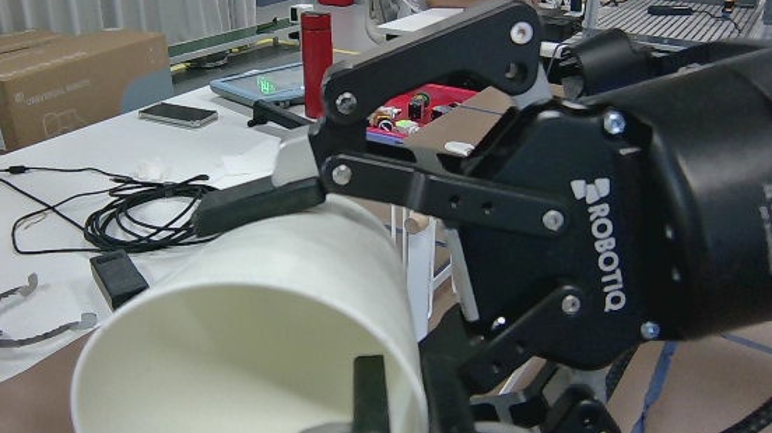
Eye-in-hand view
The side-to-side move that centers the gripper on the cup at column 228, row 356 is 5.3 cm to the left.
The along-axis distance from the fingertips to the cup at column 228, row 356 works out to 3.4 cm.
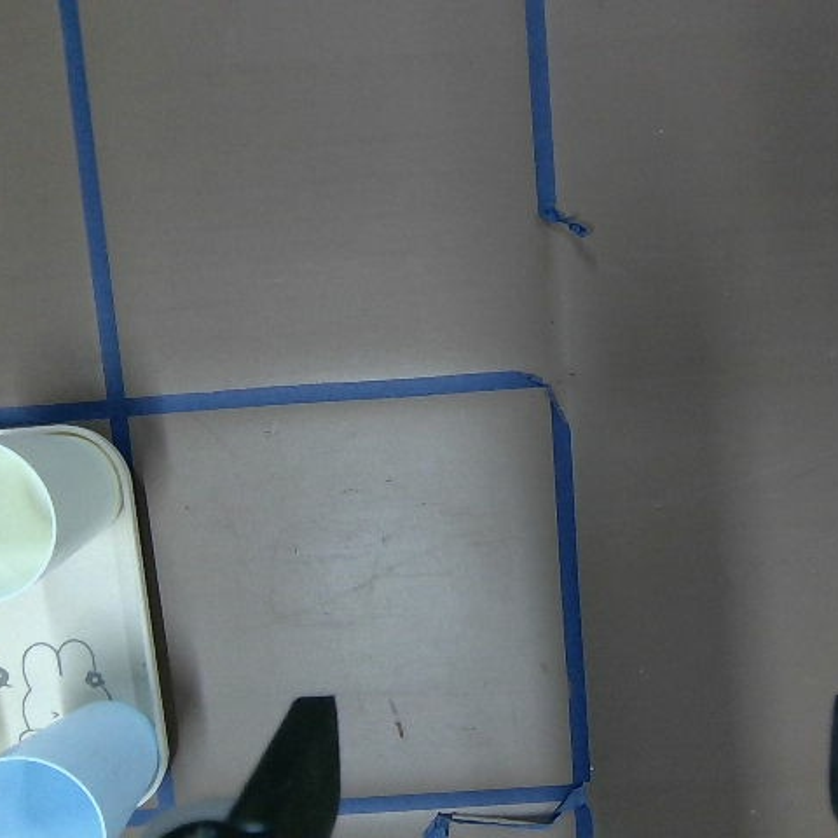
The side-to-side move that centers the gripper on the cup at column 42, row 484 is 23.4 cm to the left.
The along-axis distance from the fingertips to the cup at column 42, row 484 works out to 20.6 cm.
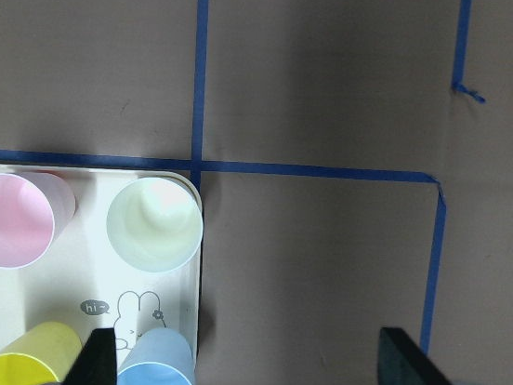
The side-to-side move that centers the gripper on the cup at column 12, row 215 is 20.2 cm to the left.
The along-axis distance from the fingertips to the cup at column 12, row 215 works out to 23.5 cm.
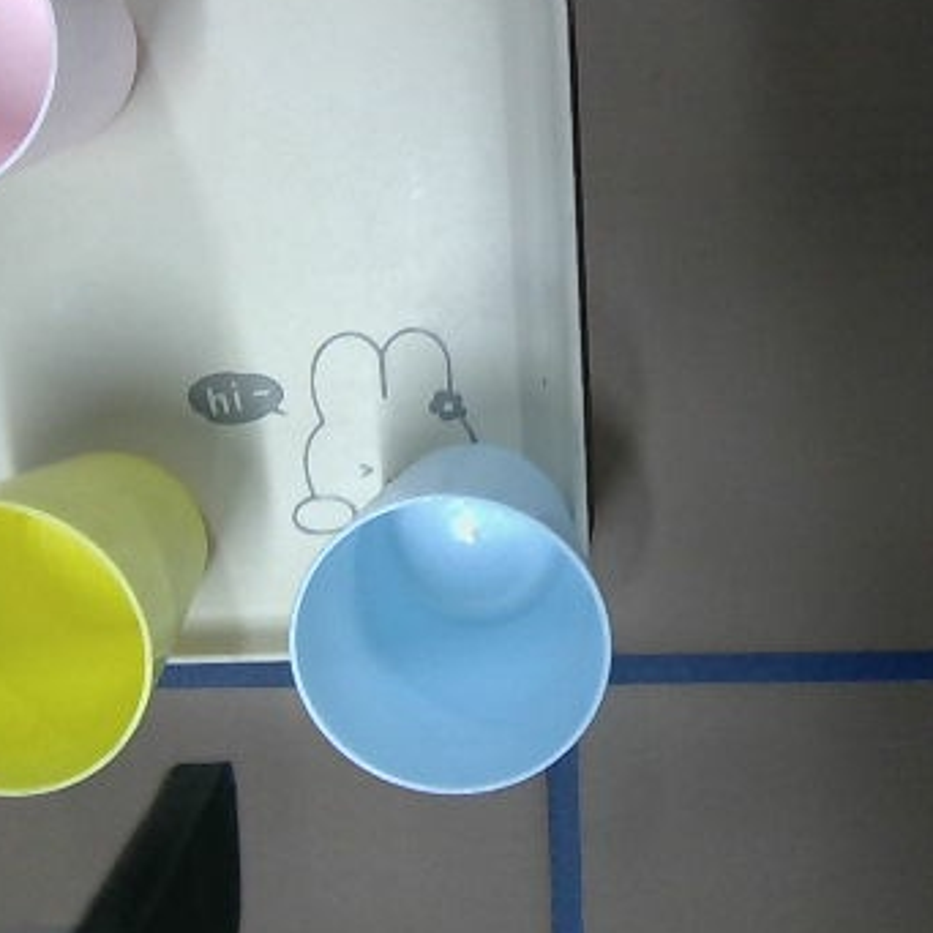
The side-to-side move that centers the gripper on the cup at column 12, row 623 is 16.2 cm to the left.
The along-axis distance from the fingertips to the cup at column 12, row 623 works out to 19.3 cm.
